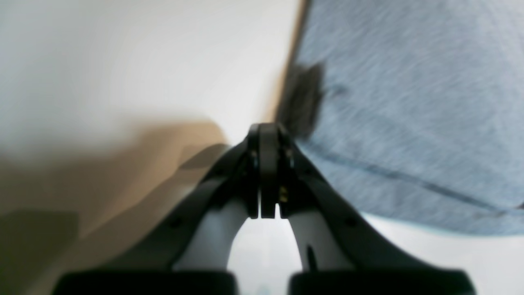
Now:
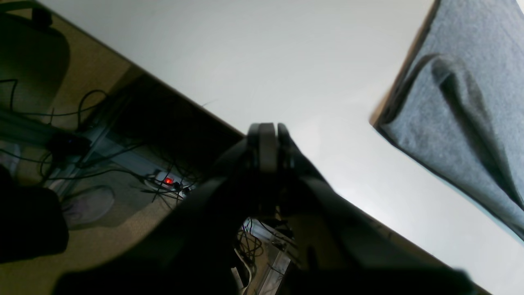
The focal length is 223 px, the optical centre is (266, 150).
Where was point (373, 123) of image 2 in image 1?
hidden
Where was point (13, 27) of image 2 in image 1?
out of view
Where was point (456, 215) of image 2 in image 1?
hidden
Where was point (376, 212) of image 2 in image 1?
out of view
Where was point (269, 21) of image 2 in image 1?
out of view
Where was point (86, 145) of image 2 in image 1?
out of view
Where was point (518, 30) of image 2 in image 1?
out of view
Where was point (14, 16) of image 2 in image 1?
out of view
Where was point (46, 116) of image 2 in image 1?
out of view
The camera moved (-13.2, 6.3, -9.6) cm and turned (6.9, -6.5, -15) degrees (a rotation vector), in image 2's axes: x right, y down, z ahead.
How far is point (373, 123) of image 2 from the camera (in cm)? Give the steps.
In image 1: hidden, so can't triangulate
Estimated depth ~ 22.8 cm
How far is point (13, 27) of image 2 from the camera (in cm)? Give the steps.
In image 1: out of view, so can't triangulate
Estimated depth ~ 84.1 cm
